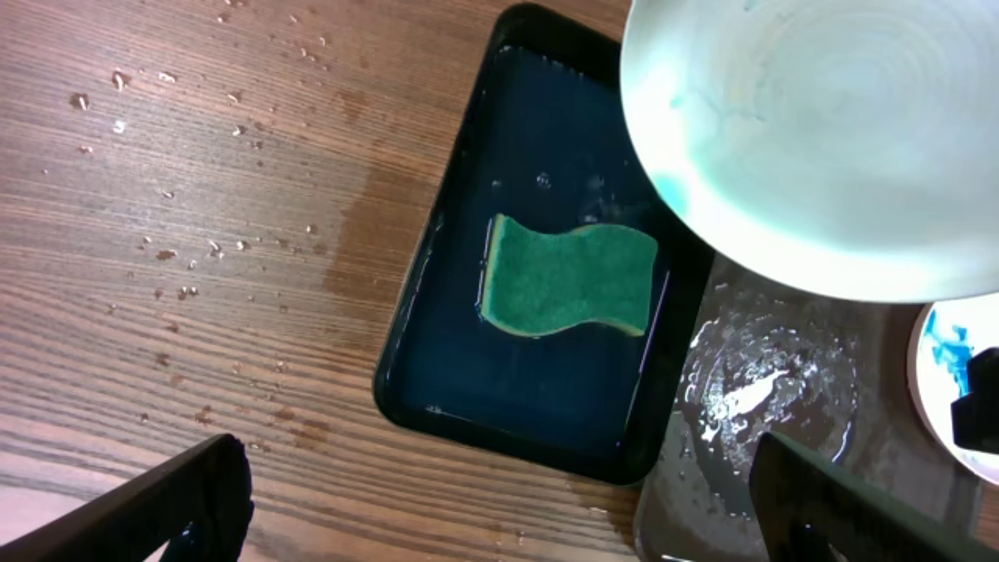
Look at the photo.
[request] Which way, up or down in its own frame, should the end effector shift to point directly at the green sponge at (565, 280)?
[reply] It's down.
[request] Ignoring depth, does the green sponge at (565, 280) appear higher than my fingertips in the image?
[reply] Yes.
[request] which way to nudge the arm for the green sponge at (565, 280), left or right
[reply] Pretty sure it's right.
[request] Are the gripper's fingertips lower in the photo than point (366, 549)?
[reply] No.
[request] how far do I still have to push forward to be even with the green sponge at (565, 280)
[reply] 0.226 metres more.
